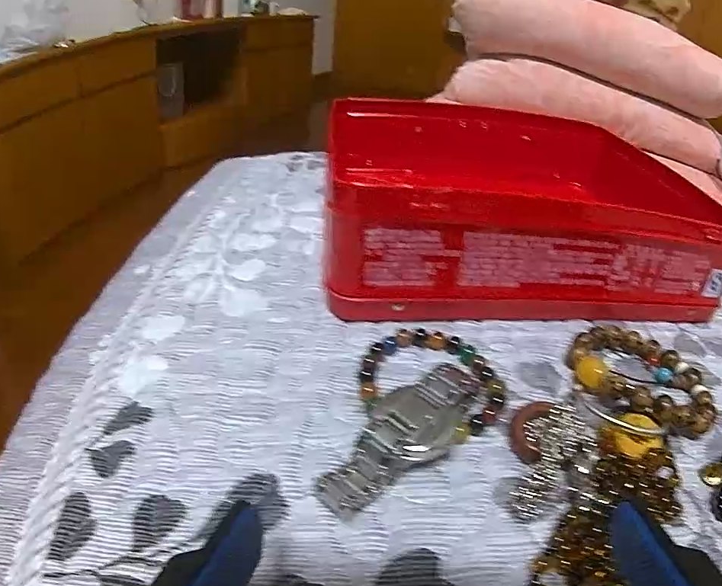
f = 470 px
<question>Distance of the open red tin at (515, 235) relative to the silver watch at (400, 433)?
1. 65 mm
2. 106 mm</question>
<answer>2.</answer>
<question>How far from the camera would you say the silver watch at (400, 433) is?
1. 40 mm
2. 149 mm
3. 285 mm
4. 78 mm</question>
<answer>2.</answer>
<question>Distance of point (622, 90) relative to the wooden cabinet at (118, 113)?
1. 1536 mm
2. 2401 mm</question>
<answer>1.</answer>
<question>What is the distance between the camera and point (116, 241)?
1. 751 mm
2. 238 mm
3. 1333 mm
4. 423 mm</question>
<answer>3.</answer>
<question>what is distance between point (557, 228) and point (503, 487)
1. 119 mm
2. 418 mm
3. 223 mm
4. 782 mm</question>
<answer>1.</answer>
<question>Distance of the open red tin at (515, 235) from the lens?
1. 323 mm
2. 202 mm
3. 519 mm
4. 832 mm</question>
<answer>2.</answer>
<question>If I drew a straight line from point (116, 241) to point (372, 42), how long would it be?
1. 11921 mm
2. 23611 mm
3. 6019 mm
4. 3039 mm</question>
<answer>4.</answer>
